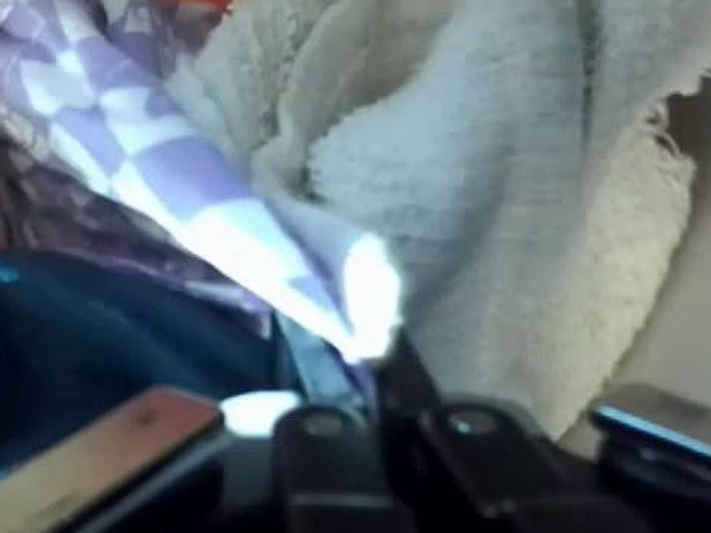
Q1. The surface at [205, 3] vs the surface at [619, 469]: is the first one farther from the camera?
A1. yep

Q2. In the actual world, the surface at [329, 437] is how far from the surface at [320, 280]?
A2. 4.0 cm

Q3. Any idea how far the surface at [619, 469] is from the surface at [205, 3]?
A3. 17.0 cm

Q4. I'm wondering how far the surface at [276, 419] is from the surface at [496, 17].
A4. 10.6 cm

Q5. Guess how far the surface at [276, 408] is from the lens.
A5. 13.8 cm

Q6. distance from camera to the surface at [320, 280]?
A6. 16.0 cm

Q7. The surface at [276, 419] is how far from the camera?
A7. 13.0 cm

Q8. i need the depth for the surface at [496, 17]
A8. 20.8 cm

